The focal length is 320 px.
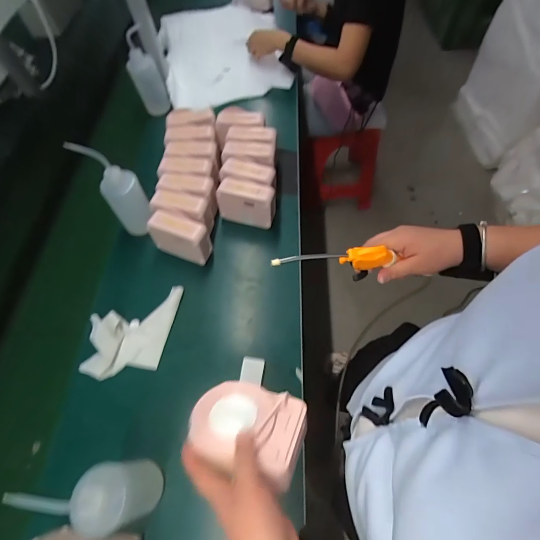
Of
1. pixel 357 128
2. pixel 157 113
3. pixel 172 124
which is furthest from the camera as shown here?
pixel 357 128

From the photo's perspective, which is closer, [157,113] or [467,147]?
[157,113]

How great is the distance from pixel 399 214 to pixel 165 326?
1.387 m

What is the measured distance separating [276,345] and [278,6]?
119.8 centimetres

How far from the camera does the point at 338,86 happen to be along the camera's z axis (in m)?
1.038

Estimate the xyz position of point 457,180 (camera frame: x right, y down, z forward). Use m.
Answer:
(0.946, -0.450, 1.615)

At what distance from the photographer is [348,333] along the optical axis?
3.502 feet

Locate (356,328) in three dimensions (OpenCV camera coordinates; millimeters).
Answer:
(287, 194, 1063)

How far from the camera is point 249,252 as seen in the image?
2.419 feet

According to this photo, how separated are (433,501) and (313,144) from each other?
1.404 m

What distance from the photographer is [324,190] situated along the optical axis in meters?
1.584

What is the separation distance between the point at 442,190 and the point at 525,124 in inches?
16.53

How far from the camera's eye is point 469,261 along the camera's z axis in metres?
0.429

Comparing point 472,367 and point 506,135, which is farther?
point 506,135

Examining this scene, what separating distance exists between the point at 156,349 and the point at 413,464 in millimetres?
512

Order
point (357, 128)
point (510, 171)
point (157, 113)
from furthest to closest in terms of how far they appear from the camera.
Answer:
point (510, 171) → point (357, 128) → point (157, 113)

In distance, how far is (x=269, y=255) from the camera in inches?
29.15

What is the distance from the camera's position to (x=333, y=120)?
1.220m

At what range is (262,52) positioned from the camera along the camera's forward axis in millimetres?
999

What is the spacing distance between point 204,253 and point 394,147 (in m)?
1.199

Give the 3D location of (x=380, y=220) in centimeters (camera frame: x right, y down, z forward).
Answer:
(57.7, -25.7, 167.3)

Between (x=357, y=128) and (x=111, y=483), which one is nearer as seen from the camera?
(x=111, y=483)

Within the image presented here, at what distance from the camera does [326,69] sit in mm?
993
